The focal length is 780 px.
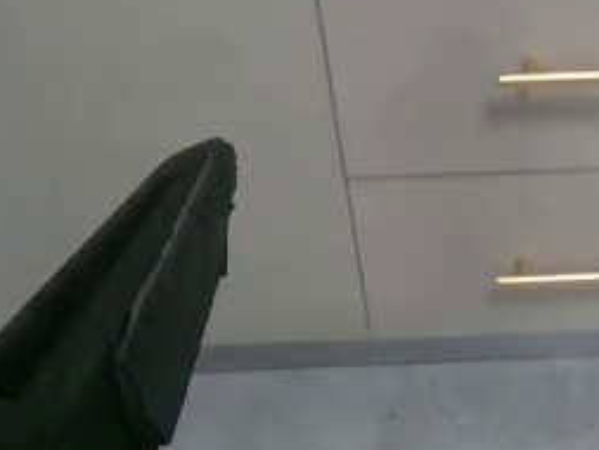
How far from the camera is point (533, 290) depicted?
79.0cm

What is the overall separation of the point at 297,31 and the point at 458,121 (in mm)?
151

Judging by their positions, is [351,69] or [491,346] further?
[491,346]

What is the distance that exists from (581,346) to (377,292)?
23.3 centimetres

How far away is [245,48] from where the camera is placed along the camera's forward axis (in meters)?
0.61

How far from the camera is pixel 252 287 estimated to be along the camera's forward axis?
832 millimetres

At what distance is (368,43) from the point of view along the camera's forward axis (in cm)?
59.4

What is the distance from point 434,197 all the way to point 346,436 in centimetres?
27.8

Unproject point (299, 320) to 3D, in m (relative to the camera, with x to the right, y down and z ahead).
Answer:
(0.003, 0.103, 0.872)

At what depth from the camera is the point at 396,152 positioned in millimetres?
670

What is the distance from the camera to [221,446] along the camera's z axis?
0.85m

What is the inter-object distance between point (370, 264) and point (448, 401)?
0.17 m

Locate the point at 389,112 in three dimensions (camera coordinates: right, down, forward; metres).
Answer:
(0.074, -0.094, 0.639)

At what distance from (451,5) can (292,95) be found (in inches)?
5.98

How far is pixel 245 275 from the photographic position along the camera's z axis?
0.81 m

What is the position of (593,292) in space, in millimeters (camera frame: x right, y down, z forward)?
(308, 73, 783)

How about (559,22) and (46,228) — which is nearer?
(559,22)

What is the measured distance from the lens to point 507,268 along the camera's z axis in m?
0.77

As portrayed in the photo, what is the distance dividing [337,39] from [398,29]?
0.05 m

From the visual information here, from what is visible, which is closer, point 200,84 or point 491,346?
point 200,84

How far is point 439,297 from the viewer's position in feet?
2.66
